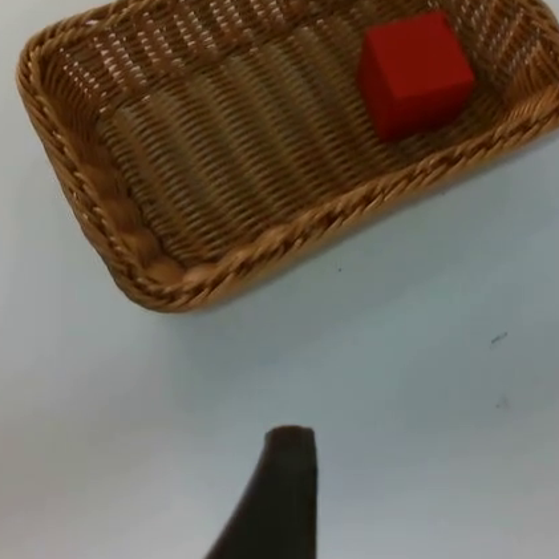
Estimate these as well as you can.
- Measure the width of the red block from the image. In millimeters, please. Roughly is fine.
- Around 65 mm.
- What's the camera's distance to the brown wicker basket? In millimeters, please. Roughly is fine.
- Around 514 mm.
